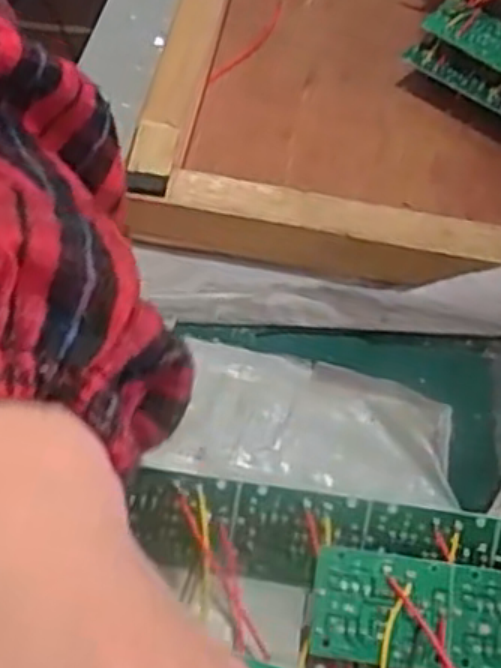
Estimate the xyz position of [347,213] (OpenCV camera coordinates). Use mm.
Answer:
(34, -43, 320)

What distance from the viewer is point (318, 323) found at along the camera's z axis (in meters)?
0.313

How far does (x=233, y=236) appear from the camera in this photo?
0.320m

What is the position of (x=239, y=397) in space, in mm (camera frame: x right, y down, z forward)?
(-3, 19, 286)

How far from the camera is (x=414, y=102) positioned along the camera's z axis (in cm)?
39.9

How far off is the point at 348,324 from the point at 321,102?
124mm

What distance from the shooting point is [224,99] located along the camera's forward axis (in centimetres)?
38.1

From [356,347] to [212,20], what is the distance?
0.648 feet

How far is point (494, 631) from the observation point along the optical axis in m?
0.239

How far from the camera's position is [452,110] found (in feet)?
1.294

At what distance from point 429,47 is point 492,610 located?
0.254 meters

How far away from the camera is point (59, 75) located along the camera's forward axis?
0.216 meters

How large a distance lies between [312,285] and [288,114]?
0.338ft

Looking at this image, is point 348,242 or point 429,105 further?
point 429,105

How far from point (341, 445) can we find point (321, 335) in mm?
47

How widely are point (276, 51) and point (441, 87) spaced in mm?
78

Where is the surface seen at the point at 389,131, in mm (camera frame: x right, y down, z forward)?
(59, -87, 383)

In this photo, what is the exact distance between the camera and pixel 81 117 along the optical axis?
8.95 inches

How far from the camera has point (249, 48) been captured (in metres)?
0.412
